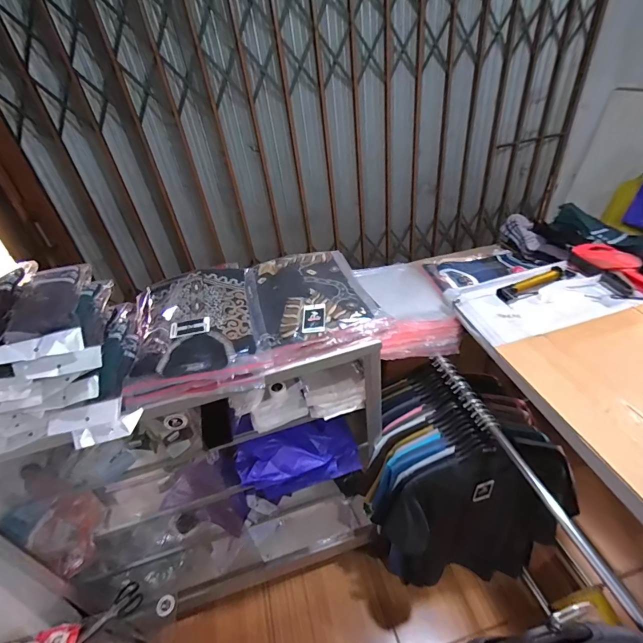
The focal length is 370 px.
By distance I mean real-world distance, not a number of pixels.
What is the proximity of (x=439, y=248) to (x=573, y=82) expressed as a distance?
1.026 metres

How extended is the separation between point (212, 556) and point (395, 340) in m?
1.028

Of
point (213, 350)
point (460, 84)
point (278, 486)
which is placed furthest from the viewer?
point (460, 84)

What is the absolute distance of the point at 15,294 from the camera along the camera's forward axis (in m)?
0.701

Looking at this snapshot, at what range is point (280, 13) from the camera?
1.488 m

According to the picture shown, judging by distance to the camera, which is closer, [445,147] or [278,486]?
[278,486]

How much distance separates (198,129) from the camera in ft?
5.563

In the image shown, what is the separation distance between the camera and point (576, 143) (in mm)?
1945

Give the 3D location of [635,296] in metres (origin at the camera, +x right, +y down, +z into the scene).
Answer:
(0.786, -0.062, 0.935)

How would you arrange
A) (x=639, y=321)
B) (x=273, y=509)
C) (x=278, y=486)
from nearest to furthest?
(x=639, y=321), (x=278, y=486), (x=273, y=509)

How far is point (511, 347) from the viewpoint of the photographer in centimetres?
86.9

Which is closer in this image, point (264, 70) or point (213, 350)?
point (213, 350)

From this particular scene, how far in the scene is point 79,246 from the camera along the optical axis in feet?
6.090

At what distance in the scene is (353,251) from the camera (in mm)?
2161

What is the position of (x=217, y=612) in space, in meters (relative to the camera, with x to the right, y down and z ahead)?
(-0.362, 1.015, 1.302)

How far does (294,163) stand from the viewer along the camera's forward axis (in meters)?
1.821

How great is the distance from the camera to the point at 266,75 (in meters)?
1.608

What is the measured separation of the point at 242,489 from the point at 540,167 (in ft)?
7.602

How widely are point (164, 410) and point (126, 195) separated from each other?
4.739ft

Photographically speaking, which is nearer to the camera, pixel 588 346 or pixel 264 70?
pixel 588 346

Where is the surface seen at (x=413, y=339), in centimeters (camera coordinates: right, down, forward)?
(25.3, 5.0, 102.5)

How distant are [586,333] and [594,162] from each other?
60.54 inches

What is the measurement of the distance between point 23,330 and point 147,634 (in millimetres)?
1162
